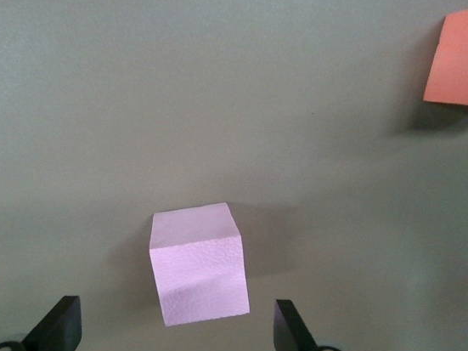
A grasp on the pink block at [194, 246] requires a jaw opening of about 0.056 meters.
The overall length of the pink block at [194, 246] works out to 0.082 meters.
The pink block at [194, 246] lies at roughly 0.204 meters from the camera.
